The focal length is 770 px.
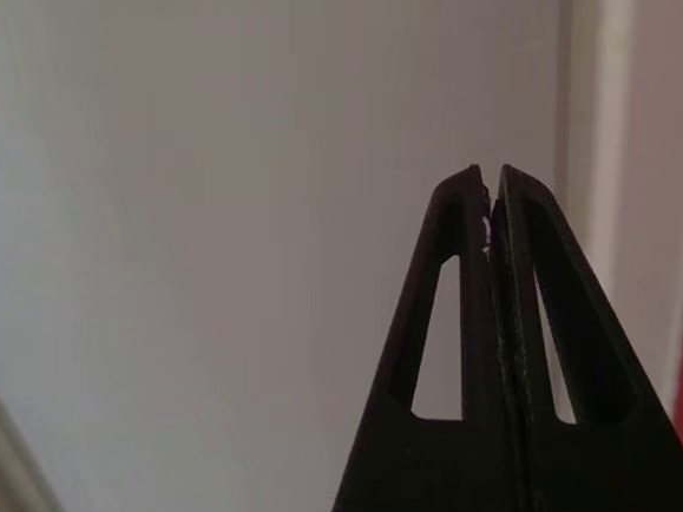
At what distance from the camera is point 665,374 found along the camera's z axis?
2.585 ft

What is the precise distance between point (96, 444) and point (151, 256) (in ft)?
0.664

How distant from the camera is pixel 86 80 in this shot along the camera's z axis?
0.524m

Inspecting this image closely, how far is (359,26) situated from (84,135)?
205 millimetres

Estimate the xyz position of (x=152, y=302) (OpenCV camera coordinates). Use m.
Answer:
(-0.149, 0.036, 0.634)

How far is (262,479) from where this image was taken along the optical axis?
31.09 inches

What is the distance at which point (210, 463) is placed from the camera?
2.480ft

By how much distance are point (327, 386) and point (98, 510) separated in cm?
24.4

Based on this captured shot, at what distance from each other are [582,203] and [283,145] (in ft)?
0.927

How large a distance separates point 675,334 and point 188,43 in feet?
1.799

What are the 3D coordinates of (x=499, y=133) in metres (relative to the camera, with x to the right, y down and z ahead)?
(0.131, -0.102, 0.621)

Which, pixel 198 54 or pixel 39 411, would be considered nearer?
pixel 198 54

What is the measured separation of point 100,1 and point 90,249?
186 millimetres

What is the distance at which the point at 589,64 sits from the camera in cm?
59.7

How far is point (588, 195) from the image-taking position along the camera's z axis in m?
0.671

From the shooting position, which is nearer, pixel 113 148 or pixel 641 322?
pixel 113 148

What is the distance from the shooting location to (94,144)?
548 millimetres

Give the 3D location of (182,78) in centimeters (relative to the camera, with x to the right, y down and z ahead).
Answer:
(-10.9, -12.3, 53.7)

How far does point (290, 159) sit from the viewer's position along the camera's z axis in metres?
0.590

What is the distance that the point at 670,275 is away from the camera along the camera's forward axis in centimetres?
71.2
